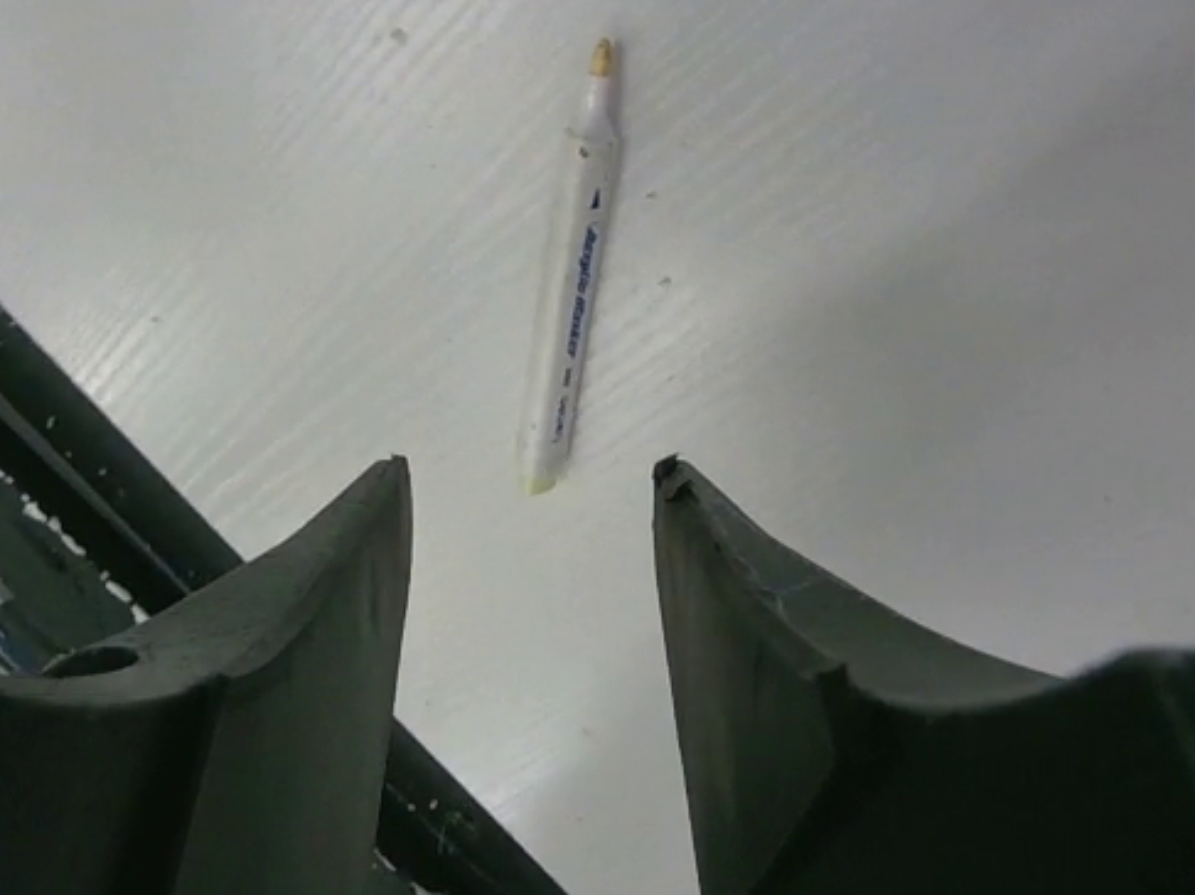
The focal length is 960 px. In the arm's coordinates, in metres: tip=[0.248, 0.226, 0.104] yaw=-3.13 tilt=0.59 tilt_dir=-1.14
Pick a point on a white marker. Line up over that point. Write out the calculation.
White marker: at (574, 256)
Going straight down, the gripper lands at: (632, 307)
Offset right in the picture ≈ -0.013 m
Offset up in the picture ≈ 0.013 m
Picture right, in the arm's axes = (cos(yaw), sin(yaw)) = (cos(-3.13), sin(-3.13)) = (-1.000, -0.012)
Picture up, in the arm's axes = (-sin(yaw), cos(yaw)) = (0.012, -1.000)
Move = offset right * picture right + offset up * picture up = -0.013 * (-1.000, -0.012) + 0.013 * (0.012, -1.000) = (0.013, -0.013) m
Goal = tip + move = (0.248, 0.226) + (0.013, -0.013) = (0.261, 0.213) m
Distance to move = sqrt(0.013^2 + (-0.013)^2) = 0.018 m
Lined up before moving (within 0.02 m)? 0.018 < 0.02, so yes
